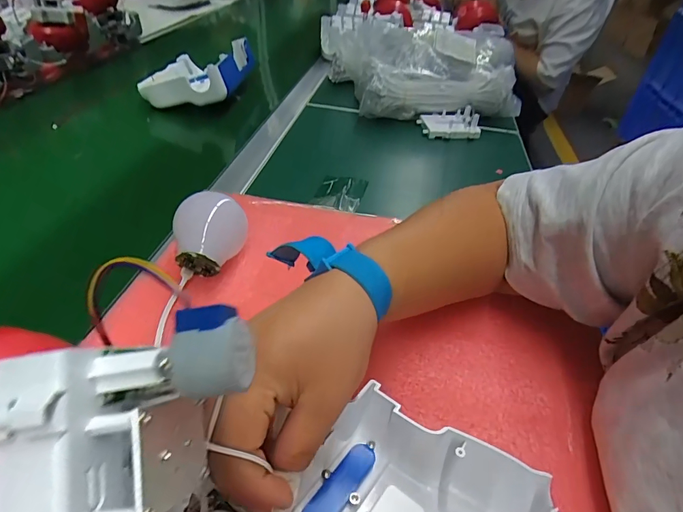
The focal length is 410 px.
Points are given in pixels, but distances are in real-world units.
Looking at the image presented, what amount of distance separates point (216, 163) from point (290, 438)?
591mm

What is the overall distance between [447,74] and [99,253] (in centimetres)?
69.0

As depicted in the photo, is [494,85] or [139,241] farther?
[139,241]

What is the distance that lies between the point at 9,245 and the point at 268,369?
73.4 centimetres

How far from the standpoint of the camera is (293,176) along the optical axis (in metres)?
0.819

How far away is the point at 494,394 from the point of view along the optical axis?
281mm

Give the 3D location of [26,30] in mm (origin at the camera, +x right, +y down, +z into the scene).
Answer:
(-550, -393, 717)

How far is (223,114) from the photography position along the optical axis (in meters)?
0.689

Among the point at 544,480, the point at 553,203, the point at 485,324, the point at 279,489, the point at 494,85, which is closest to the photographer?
the point at 279,489

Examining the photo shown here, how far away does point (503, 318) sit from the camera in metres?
0.335

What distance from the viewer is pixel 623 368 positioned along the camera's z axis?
244mm

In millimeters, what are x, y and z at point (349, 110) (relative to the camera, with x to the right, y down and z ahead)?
(14, -241, 679)

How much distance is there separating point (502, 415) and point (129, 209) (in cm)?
70.1

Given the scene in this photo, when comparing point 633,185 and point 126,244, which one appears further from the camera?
point 126,244

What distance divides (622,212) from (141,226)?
2.441 feet

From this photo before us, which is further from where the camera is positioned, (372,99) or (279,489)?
(372,99)

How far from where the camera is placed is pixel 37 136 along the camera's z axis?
2.331 ft

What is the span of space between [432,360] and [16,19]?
91.7cm

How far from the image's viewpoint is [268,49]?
202.7 cm

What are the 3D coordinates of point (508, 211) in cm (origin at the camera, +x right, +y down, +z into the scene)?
(12.2, -3.3, 30.1)

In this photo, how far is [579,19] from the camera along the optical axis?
929 millimetres

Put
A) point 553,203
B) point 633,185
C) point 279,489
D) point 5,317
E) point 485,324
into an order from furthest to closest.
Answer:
1. point 5,317
2. point 485,324
3. point 553,203
4. point 633,185
5. point 279,489

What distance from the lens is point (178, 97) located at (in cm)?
62.6
